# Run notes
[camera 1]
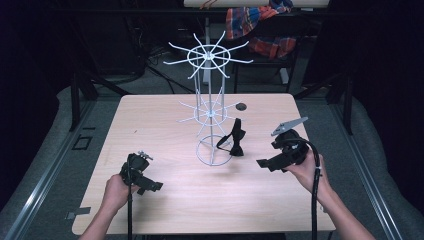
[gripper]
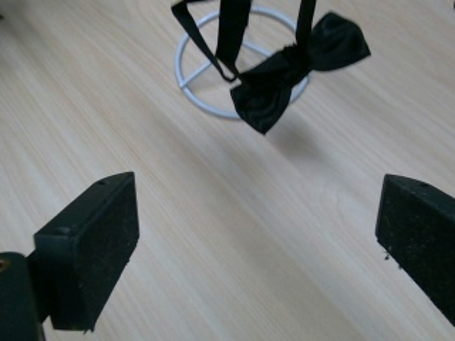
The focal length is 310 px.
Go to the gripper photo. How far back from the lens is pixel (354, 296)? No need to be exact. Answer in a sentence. It's about 0.23m away.
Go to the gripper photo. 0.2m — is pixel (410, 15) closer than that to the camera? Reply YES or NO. NO
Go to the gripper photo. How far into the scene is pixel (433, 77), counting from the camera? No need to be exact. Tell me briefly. 0.29m, roughly.
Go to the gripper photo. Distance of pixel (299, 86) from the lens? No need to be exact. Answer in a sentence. Its depth is about 0.30m.
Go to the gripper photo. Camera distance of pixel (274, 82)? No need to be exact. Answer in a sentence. The depth is 0.20m.
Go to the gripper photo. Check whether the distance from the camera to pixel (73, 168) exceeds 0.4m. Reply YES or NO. NO
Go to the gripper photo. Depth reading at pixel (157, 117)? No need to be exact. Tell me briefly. About 0.30m from the camera.
